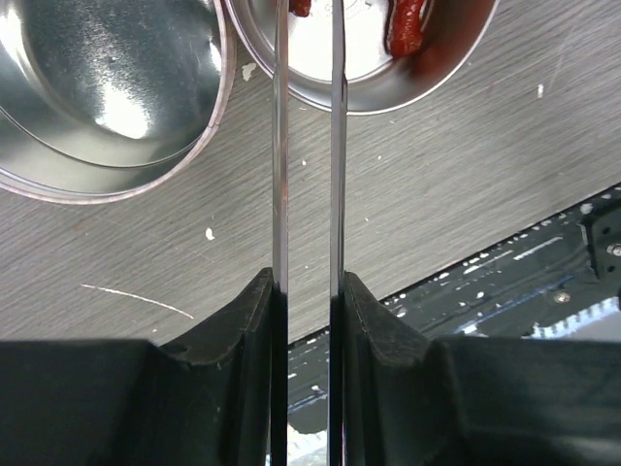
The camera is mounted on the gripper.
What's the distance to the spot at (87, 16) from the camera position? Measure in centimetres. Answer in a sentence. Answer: It's roughly 19.4 cm from the lens.
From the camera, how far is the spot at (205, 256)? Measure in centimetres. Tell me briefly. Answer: Somewhere near 26.4 cm.
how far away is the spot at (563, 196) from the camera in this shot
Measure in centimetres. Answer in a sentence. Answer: I'd say 28.1 cm.
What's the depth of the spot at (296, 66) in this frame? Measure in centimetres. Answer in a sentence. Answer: It's about 21.3 cm away.
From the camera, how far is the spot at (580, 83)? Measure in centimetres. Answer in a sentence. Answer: That's 24.4 cm.
